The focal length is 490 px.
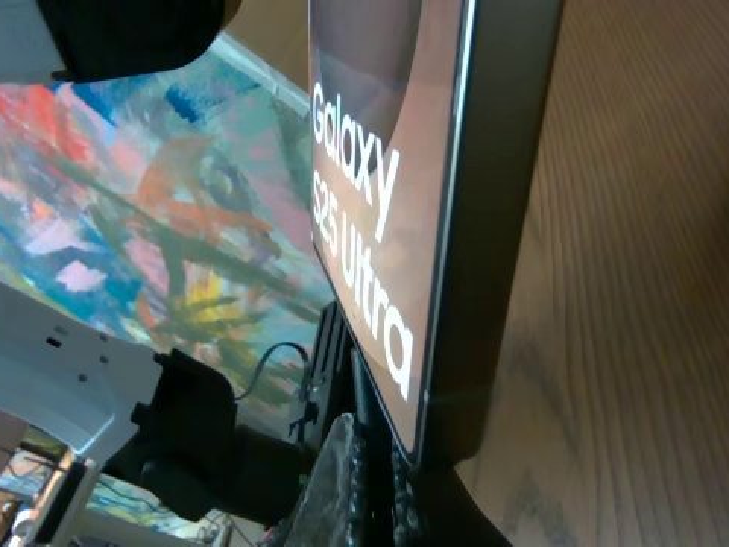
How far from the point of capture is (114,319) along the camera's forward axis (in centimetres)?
132.1

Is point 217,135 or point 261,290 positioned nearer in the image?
point 217,135

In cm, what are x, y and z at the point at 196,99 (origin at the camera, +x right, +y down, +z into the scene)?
(-27.5, -28.5, 80.3)

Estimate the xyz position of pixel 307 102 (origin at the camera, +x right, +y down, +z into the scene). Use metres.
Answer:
(-0.090, -0.271, 0.780)

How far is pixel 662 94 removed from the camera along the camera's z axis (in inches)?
12.50

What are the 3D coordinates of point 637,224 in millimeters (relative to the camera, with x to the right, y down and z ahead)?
(157, -28, 283)

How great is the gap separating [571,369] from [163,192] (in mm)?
889

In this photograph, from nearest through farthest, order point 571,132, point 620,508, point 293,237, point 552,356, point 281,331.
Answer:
point 620,508 → point 552,356 → point 571,132 → point 293,237 → point 281,331

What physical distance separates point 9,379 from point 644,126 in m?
0.408

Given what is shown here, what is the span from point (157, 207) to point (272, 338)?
459 millimetres

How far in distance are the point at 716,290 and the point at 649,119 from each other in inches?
5.59

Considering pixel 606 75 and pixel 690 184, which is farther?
pixel 606 75

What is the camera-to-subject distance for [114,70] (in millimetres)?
177

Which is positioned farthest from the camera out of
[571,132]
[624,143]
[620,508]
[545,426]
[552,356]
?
[571,132]

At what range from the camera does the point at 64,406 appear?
28.1 centimetres

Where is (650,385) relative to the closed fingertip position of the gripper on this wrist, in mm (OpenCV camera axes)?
(135, 18, 135)

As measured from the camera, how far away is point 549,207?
13.97 inches

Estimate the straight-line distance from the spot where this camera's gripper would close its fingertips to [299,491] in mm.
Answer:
300

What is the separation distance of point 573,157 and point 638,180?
69mm

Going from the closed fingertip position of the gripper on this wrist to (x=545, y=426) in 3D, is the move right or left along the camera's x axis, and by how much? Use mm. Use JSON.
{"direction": "right", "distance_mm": 98}

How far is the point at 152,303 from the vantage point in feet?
4.097

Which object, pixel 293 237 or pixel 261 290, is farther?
pixel 261 290

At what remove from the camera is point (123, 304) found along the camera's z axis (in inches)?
50.00

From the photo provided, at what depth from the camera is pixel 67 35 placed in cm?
16.9

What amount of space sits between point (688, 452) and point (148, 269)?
1.151 meters

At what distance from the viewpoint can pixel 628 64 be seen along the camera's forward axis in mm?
361

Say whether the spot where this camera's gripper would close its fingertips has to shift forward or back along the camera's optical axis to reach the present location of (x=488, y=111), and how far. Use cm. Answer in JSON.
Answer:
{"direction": "back", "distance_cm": 5.2}
